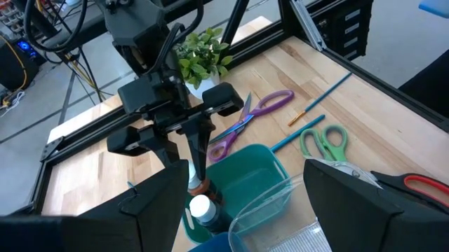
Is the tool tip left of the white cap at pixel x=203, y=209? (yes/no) no
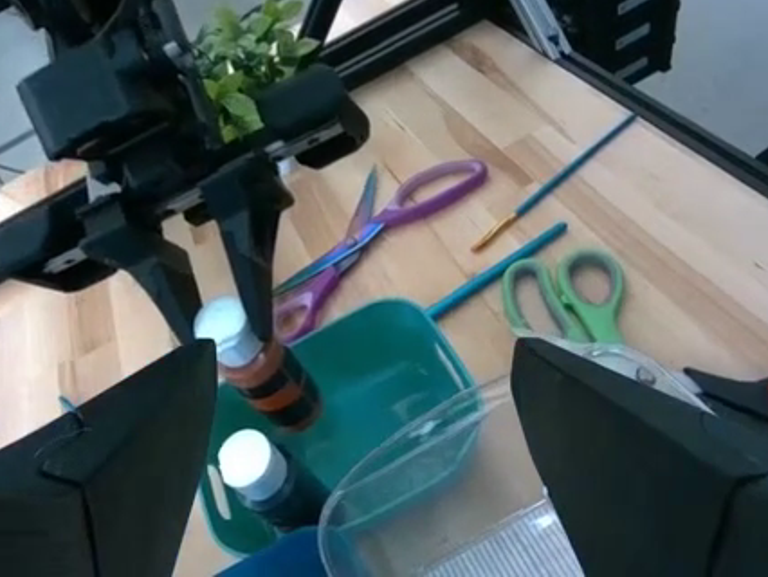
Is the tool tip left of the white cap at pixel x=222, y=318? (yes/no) no
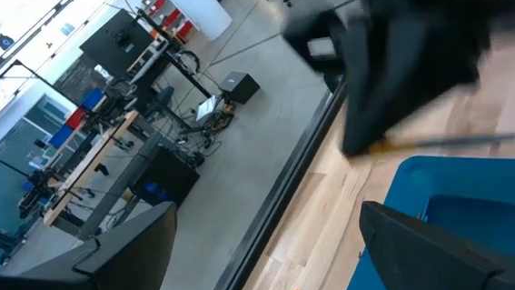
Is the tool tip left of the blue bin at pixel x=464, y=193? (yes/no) yes
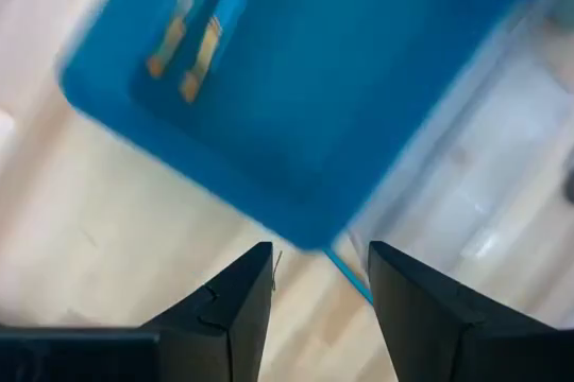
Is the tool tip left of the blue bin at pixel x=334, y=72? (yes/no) yes
